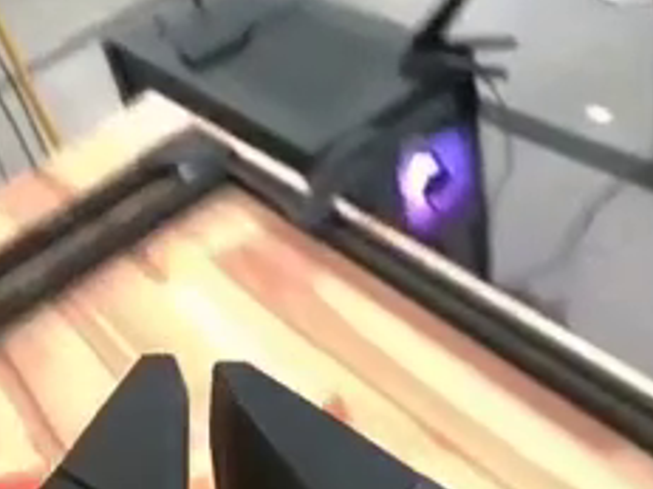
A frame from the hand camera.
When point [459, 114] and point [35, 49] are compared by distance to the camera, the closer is point [459, 114].
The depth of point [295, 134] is 109.1 cm.
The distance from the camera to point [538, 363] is 57.0 cm.
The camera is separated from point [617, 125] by 208.0 cm.
